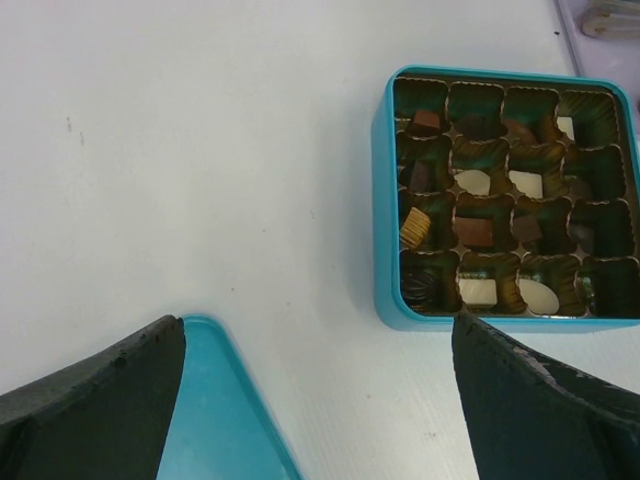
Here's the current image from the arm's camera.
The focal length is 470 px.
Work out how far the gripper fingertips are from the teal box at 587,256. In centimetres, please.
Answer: about 25.3 centimetres
